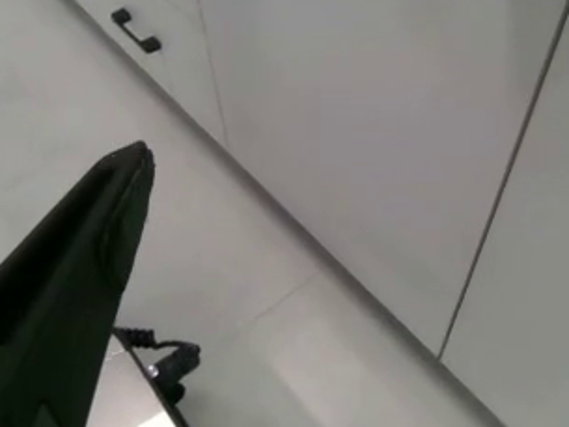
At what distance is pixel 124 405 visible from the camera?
21.55 inches

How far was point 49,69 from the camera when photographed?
3.644ft

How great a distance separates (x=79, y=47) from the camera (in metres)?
1.129

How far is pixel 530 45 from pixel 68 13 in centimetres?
107.5

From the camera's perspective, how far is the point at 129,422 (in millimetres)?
541

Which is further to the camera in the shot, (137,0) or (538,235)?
(137,0)

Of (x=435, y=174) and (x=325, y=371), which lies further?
(x=325, y=371)

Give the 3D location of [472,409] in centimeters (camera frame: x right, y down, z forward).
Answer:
(22.3, 23.2, 71.0)

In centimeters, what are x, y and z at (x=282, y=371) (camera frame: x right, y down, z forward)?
(-0.1, 19.7, 77.2)

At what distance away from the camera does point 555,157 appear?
13.07 inches

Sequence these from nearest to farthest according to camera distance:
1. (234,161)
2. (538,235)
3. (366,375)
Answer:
(538,235), (366,375), (234,161)

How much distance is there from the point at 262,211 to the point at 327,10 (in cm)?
46.1

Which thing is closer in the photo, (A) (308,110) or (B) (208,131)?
(A) (308,110)

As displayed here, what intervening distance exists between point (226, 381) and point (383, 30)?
1.692 ft

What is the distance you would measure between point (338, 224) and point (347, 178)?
0.328 feet

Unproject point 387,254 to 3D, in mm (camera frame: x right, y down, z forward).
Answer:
(106, 42, 619)

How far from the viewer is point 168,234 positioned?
89.7 centimetres

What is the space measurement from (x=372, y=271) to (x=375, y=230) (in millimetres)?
87

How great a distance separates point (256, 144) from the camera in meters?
0.773

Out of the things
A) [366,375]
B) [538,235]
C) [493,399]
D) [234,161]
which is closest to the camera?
[538,235]

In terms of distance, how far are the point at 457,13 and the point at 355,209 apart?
310 mm

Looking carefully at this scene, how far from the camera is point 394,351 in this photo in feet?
2.489

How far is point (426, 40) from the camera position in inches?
14.84
